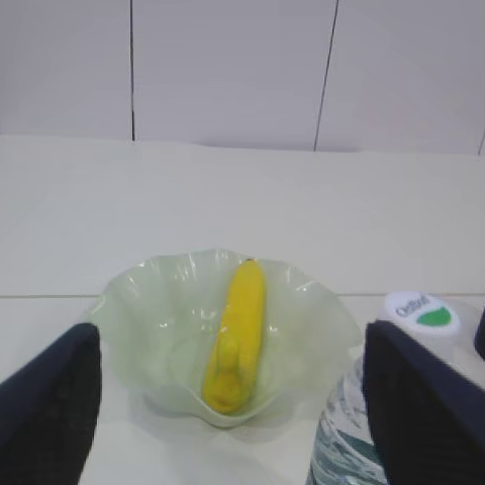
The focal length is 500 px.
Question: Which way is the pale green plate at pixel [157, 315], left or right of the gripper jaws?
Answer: Left for the pale green plate at pixel [157, 315].

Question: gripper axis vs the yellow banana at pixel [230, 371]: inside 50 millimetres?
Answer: No

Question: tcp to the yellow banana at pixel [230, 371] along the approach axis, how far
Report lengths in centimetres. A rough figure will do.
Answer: That'd be 16 centimetres.

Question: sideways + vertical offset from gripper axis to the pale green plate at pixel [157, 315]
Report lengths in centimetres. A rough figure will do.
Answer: You'd move 7 centimetres left and 17 centimetres down.

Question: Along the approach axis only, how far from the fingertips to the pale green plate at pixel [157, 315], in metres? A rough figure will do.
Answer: Approx. 0.30 metres.

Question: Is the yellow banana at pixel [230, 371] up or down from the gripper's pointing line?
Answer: Move the gripper down.

